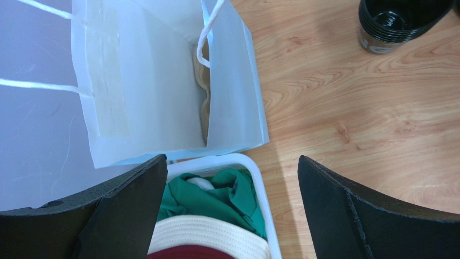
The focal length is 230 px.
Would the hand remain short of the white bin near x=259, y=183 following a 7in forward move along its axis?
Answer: no
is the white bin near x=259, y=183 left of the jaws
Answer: no
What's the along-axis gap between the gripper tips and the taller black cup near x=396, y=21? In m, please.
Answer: 0.256m
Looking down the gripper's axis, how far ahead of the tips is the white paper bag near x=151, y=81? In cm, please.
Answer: 17.3cm
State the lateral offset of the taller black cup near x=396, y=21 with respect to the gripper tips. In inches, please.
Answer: right: 9.2in
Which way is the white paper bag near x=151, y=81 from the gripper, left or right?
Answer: left
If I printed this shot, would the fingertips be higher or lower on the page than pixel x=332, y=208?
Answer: higher
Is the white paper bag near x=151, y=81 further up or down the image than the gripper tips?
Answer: up
